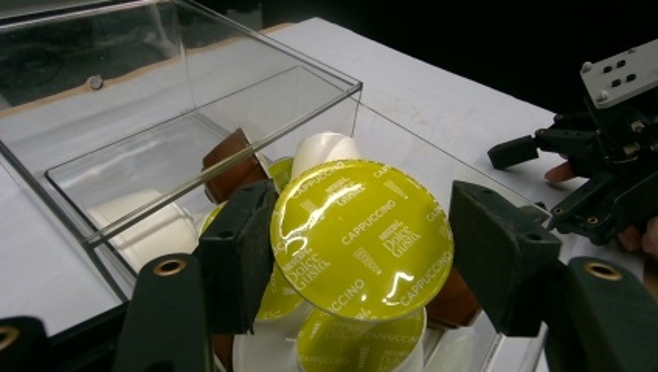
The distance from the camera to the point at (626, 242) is 23 centimetres.
